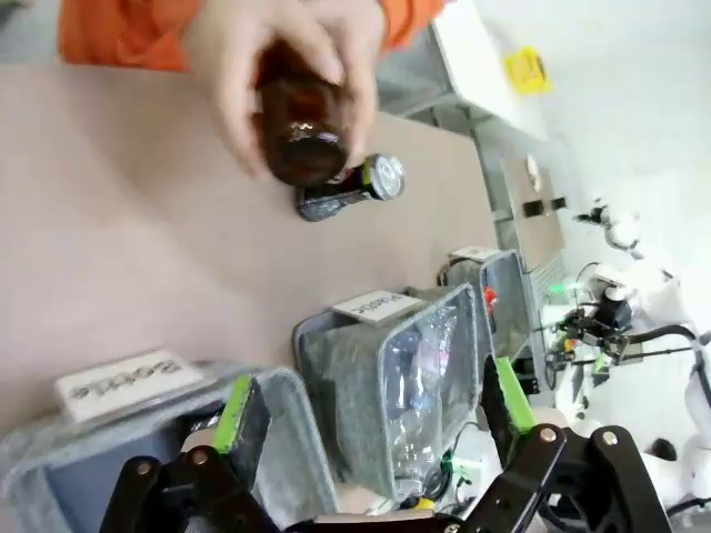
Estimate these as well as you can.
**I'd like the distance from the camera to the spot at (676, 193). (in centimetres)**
Somewhere near 225.2 centimetres.

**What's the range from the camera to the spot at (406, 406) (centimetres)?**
Approximately 58.7 centimetres.

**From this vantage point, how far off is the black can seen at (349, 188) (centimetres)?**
44.7 centimetres.

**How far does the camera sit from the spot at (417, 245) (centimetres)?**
The depth is 70.6 centimetres.

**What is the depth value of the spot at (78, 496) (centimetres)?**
I'd say 23.9 centimetres.

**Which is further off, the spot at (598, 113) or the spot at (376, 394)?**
The spot at (598, 113) is the farther one.

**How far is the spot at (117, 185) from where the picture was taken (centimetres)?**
The camera is 32.1 centimetres from the spot at (117, 185).

